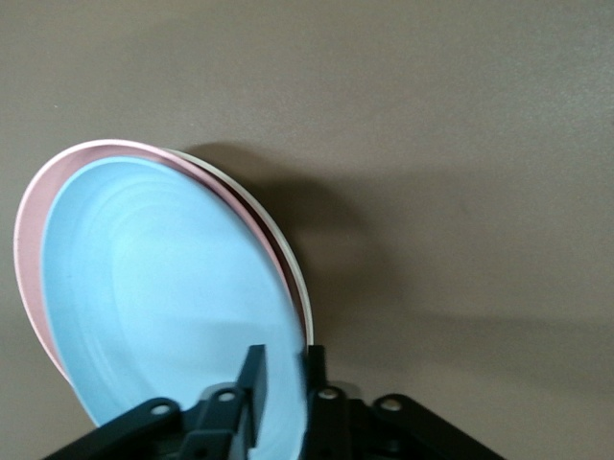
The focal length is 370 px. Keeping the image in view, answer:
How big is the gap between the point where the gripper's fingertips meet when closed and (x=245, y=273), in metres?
0.05

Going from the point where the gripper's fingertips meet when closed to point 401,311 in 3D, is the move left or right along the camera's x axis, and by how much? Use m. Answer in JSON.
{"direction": "right", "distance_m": 0.059}

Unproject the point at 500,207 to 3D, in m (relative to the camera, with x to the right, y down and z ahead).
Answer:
(0.087, -0.011, 0.167)

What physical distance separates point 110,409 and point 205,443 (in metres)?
0.17

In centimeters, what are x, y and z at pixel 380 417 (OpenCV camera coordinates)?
(2.0, 5.3, 10.4)

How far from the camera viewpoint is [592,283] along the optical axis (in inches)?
6.28

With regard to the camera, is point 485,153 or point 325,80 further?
point 325,80

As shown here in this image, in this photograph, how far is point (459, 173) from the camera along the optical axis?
0.562ft

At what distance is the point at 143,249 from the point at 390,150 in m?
0.15

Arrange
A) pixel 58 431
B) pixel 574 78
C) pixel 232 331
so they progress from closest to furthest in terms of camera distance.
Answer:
pixel 574 78 < pixel 232 331 < pixel 58 431

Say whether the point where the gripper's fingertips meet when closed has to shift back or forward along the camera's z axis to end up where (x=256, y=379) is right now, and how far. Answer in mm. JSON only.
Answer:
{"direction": "back", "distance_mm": 30}

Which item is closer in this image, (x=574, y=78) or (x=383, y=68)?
(x=574, y=78)

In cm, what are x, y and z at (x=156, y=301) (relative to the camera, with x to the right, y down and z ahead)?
(-9.0, 4.1, 21.9)

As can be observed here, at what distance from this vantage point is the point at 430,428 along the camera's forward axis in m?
0.10

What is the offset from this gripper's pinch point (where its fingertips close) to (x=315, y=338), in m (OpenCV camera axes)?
(0.014, 0.001, 0.047)

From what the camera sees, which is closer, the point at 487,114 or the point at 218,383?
the point at 487,114

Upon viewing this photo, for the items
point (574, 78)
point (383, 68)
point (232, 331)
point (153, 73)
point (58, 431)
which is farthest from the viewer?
point (58, 431)

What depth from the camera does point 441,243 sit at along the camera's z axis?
18.0cm

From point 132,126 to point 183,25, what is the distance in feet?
0.23

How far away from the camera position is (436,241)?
181 millimetres

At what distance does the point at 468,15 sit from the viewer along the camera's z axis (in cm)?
15.7

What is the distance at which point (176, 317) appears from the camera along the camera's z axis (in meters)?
0.22

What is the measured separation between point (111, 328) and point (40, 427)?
0.20 metres

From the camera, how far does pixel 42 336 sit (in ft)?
0.75

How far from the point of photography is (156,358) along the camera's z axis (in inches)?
8.89

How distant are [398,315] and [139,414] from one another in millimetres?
131

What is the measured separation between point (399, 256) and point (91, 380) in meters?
0.20
